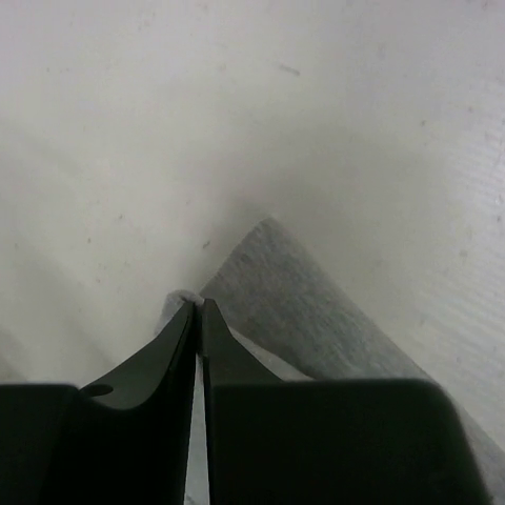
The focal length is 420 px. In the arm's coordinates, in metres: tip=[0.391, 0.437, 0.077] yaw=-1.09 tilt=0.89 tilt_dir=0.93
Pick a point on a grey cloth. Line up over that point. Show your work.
Grey cloth: at (282, 307)
Going straight down, the gripper lands at: (254, 288)
Gap right in the image ~ 0.013 m
Gap up in the image ~ -0.008 m
Image right, in the arm's axes = (cos(yaw), sin(yaw)) = (cos(-1.09), sin(-1.09)) = (0.462, -0.887)
Image up, in the arm's axes = (-sin(yaw), cos(yaw)) = (0.887, 0.462)
Move = gap right * image right + gap up * image up = 0.013 * (0.462, -0.887) + (-0.008) * (0.887, 0.462) = (-0.001, -0.015) m
Goal = tip + move = (0.391, 0.437) + (-0.001, -0.015) = (0.390, 0.422) m
Length of the move = sqrt((-0.001)**2 + (-0.015)**2) = 0.015 m
Already lined up (within 0.02 m)? 0.015 < 0.02, so yes
